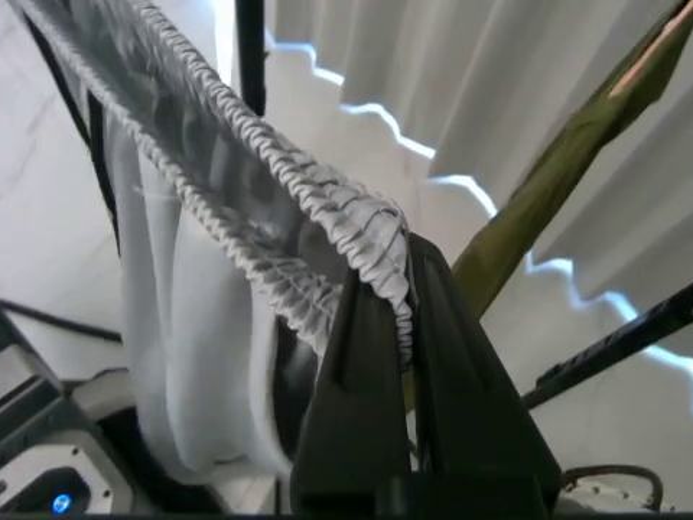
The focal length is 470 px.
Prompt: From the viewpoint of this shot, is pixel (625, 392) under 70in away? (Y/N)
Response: Y

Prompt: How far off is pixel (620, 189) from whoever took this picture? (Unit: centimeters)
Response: ~108.4cm

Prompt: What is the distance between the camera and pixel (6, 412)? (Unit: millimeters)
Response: ~524mm

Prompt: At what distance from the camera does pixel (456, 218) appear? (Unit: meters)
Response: ~1.432m

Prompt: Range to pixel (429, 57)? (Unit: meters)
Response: ~1.327m

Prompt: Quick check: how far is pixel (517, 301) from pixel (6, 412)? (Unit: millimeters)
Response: ~1168mm

